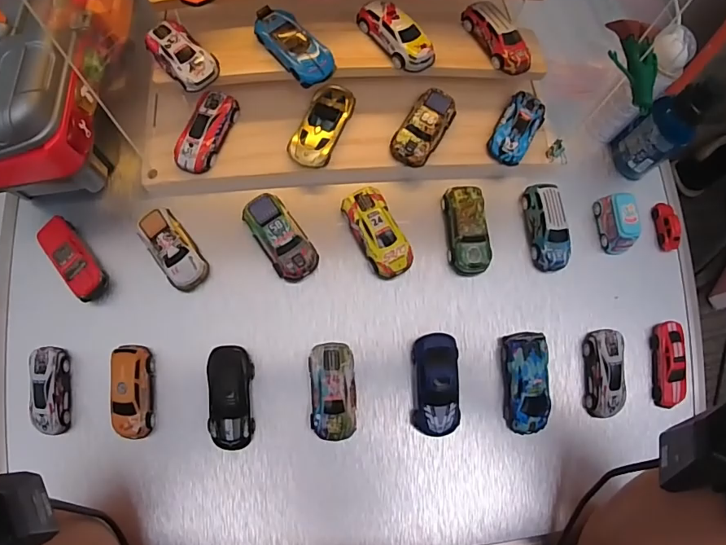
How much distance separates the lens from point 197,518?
1.009 ft

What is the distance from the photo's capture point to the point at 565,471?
338 mm

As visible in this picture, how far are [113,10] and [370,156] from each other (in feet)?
0.740

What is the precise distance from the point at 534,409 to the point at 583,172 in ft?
0.656

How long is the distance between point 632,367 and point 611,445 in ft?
0.210

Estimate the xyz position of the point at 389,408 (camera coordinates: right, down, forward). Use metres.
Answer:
(0.020, 0.094, 0.339)

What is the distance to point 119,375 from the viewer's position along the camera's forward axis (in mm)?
303

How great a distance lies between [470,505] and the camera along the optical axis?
0.327 meters

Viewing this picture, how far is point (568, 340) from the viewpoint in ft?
1.175

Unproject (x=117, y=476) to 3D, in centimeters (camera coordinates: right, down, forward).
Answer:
(-17.4, 15.1, 31.0)

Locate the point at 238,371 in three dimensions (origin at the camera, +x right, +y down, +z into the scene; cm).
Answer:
(-8.1, 6.6, 31.8)

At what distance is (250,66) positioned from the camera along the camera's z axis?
32.7cm

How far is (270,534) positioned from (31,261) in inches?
11.15

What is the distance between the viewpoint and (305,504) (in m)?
0.319

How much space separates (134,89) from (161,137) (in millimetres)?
54

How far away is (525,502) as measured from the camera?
13.04 inches

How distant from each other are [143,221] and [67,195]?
0.296ft

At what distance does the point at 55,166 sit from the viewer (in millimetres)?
268

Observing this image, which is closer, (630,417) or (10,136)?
(10,136)

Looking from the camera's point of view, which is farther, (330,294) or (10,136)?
(330,294)
